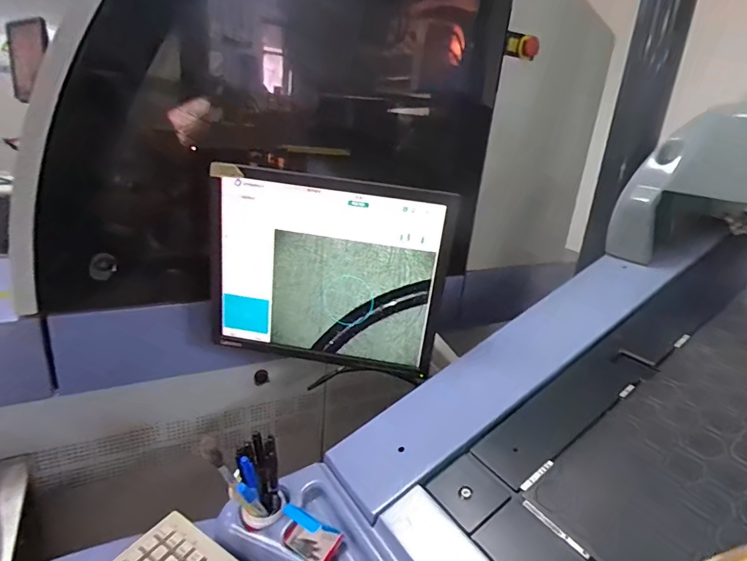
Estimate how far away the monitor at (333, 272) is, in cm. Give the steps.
Endpoints: (210, 254), (443, 286)
True size ≈ 38.5 cm
Size in the image = √((443 - 210)² + (286 - 254)²) = 235 px
Focal length ≈ 460 px
Depth = focal length × true size / size in the image = 460 × 38.5 / 235 = 75.4 cm
